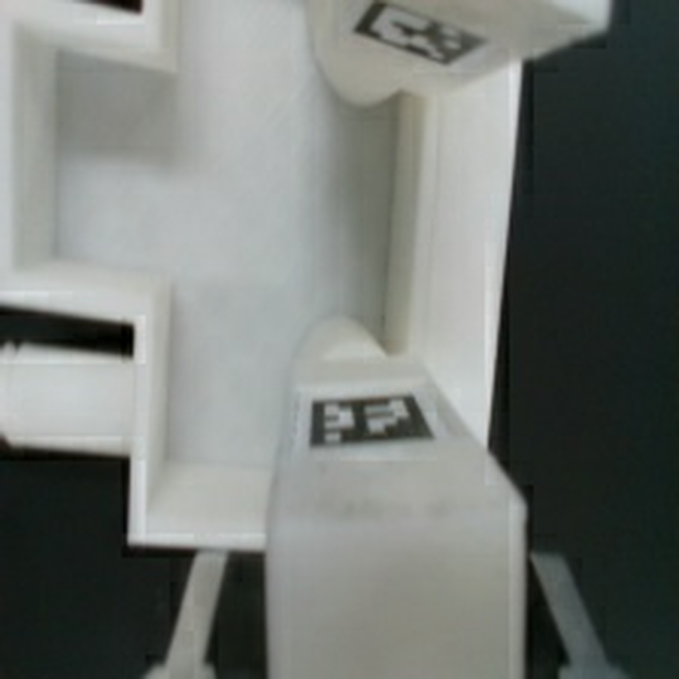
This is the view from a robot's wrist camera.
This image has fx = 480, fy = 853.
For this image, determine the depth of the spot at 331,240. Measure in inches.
5.8 inches from the camera.
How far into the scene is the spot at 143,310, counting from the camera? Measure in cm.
Around 11.5 centimetres.
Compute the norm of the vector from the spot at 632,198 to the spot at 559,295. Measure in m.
About 0.032 metres.
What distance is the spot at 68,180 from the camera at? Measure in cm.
It's roughly 13.2 centimetres from the lens.
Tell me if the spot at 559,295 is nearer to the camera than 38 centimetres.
yes
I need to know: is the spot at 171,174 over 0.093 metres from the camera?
yes
